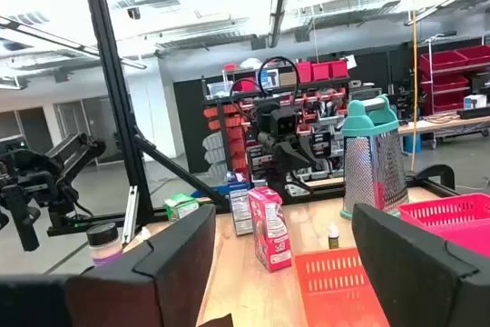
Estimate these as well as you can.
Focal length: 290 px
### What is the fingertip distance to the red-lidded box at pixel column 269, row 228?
about 35.5 centimeters

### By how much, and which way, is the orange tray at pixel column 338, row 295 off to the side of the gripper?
right 9.9 centimeters

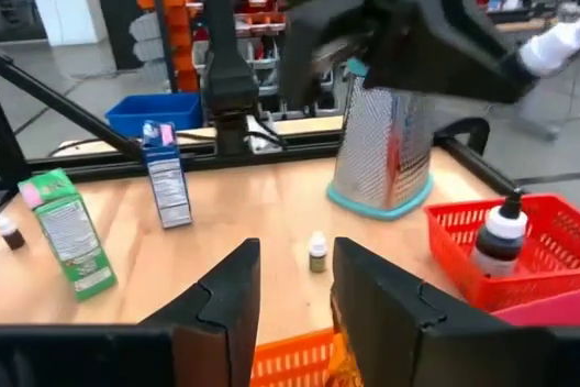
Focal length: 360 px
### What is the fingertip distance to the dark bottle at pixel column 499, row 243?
about 27.0 centimeters

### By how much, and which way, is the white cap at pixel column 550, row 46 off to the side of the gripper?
right 12.5 centimeters

